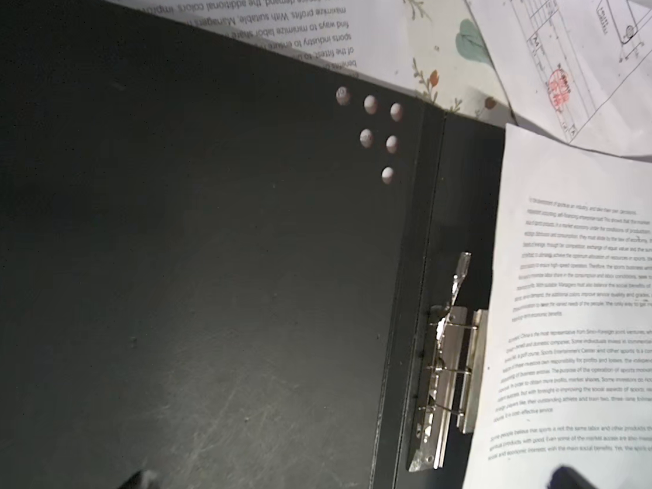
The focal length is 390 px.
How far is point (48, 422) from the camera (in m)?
0.156
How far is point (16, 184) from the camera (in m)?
0.141
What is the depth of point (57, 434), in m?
0.157
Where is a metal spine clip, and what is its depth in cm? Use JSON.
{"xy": [455, 334], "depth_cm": 24.2}
